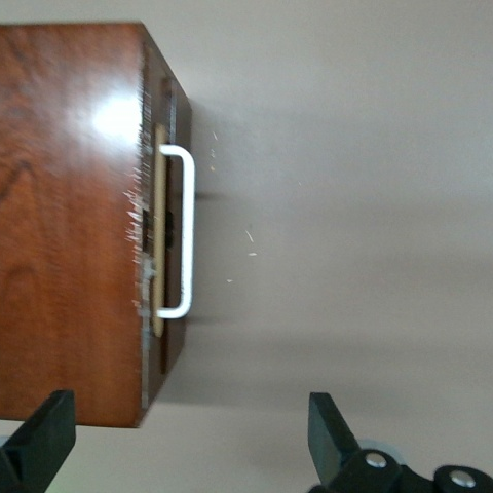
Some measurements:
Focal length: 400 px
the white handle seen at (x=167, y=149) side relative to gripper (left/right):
left
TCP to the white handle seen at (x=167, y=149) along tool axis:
22.3 cm
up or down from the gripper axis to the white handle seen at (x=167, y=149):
up
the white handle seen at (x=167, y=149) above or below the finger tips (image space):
above
